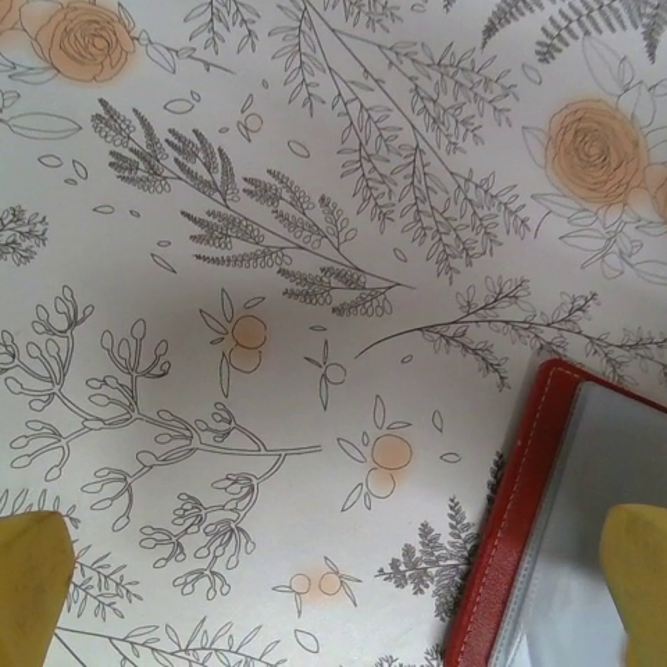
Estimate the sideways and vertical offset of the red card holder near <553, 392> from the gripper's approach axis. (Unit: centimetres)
right 7.1 centimetres; down 2.2 centimetres
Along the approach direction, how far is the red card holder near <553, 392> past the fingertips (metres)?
0.081 metres
